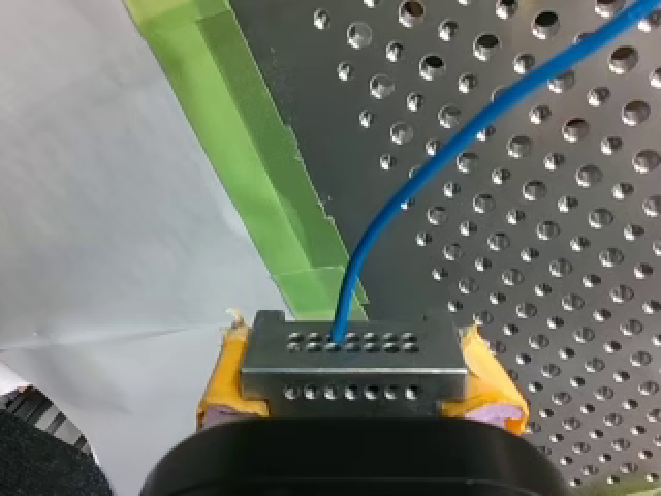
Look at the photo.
Prompt: If I drew a straight line from the spot at column 490, row 329 to the perforated table at column 626, row 257, how long would it be?
Response: 7.0 centimetres.

Prompt: Please report how much more distance separates the camera from the spot at column 102, row 133 than from the spot at column 519, row 34.
Response: 7.7 centimetres.

Prompt: Tell me the distance from the camera to the perforated table at column 626, row 257.
Response: 25.3 centimetres.

Prompt: please estimate depth for the spot at column 542, row 174
Response: 24.1 centimetres.

Prompt: Tell me the distance from the viewpoint to the spot at column 443, row 139.
Response: 24.2 centimetres.

Prompt: What's the camera depth reading for the spot at column 550, row 356?
Response: 29.4 centimetres.

Prompt: depth from camera for the spot at column 292, row 187
Response: 27.4 centimetres.

Prompt: Compute the depth of the spot at column 490, row 329 in camera coordinates.
Response: 29.4 centimetres.

